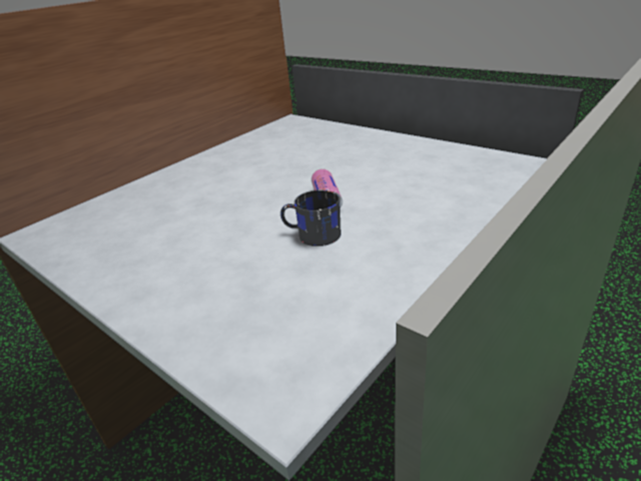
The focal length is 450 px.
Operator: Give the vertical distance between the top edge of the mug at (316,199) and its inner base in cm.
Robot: ~7.8 cm
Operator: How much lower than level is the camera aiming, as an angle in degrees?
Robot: ~32°
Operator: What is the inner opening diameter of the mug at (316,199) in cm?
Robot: ~8.5 cm
